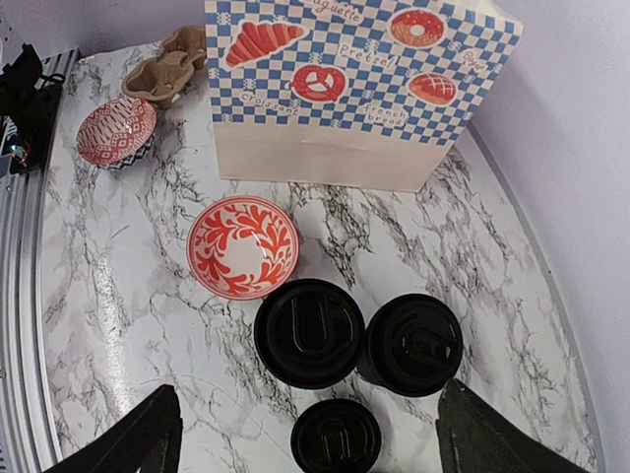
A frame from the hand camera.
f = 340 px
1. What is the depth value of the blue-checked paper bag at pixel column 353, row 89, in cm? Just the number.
31.2
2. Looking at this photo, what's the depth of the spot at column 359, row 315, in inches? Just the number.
10.5
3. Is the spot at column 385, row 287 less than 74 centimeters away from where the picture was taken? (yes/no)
Yes
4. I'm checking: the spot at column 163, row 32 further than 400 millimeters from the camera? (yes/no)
Yes
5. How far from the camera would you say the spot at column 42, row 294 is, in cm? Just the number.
33.0
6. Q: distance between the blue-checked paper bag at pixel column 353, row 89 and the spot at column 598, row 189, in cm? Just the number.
38.0
